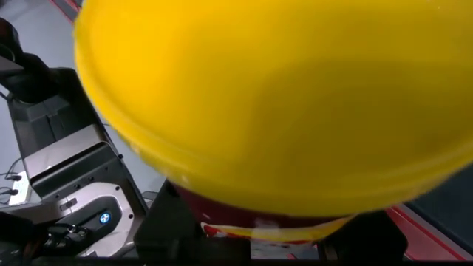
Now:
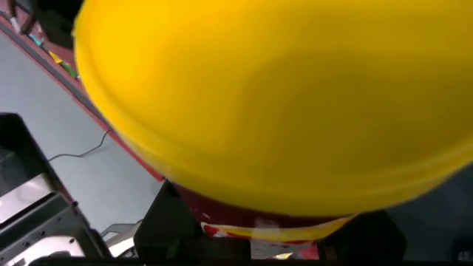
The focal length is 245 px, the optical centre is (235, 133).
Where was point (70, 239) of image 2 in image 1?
[116, 186]
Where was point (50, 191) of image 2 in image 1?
[99, 140]
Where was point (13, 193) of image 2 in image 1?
[69, 136]
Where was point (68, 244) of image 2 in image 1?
[114, 190]
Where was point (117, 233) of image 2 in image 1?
[149, 199]
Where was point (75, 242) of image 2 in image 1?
[120, 190]
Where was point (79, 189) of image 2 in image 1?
hidden
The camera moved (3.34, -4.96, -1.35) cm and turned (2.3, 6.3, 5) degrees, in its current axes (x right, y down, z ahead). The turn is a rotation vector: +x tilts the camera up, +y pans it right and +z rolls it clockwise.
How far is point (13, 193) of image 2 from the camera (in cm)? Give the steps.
Same point in image 1: (69, 136)
Lens distortion: small
Without the rotation = (69, 136) rotated by (-2.3, -6.3, -5) degrees = (27, 164)
Shift in y = 164 - 193 = -29 px
Pixels from centre = 164 - 133 = 31 px
Depth = (focal length · move down - pixels from centre · move ahead) / shift = (245 · (-4.96) - 31 · (-1.35)) / (-29) = (-1215.2 - (-41.85)) / (-29) = -1173.35 / (-29) = 40.5 cm
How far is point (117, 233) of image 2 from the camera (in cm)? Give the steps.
Same point in image 1: (149, 199)
Lens distortion: small
Without the rotation = (149, 199) rotated by (-2.3, -6.3, -5) degrees = (123, 222)
Shift in y = 222 - 233 = -11 px
Pixels from centre = 222 - 133 = 89 px
Depth = (focal length · move down - pixels from centre · move ahead) / shift = (245 · (-4.96) - 89 · (-1.35)) / (-11) = (-1215.2 - (-120.15)) / (-11) = -1095.05 / (-11) = 99.5 cm
